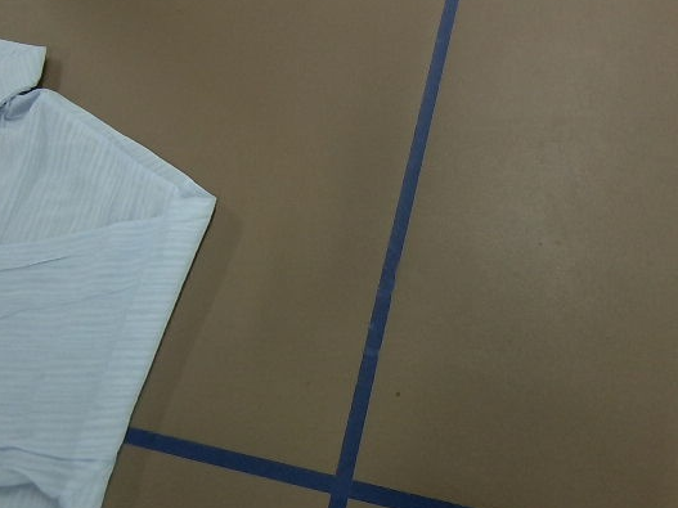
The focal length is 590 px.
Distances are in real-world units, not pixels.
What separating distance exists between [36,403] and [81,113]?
0.217m

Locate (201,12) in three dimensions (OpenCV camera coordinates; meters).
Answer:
(-0.110, -0.194, 0.483)

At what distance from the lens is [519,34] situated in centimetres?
43.3

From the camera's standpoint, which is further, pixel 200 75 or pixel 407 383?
pixel 200 75

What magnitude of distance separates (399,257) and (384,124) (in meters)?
0.103

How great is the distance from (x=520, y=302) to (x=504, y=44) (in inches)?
7.77

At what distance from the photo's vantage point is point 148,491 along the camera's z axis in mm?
349

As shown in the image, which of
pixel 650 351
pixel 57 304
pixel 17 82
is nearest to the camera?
pixel 650 351

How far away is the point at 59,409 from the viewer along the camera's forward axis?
0.368 m

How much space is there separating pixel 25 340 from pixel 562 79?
1.327 ft

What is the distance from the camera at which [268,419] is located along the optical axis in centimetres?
35.5

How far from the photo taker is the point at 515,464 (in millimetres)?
326

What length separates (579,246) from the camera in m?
0.367

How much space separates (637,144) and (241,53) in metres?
0.295

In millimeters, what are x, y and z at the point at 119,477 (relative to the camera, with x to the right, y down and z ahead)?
(-130, 132, 355)

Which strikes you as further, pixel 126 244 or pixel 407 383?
pixel 126 244

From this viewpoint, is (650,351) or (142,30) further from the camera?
(142,30)

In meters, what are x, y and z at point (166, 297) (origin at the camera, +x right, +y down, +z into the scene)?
(-0.110, 0.028, 0.383)

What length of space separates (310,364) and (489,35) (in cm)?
27.3

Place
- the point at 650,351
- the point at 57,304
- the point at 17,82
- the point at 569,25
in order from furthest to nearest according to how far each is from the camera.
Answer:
the point at 17,82 > the point at 569,25 > the point at 57,304 > the point at 650,351

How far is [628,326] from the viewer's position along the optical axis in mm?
345

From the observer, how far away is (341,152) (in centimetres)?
41.7

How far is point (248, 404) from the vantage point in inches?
14.19
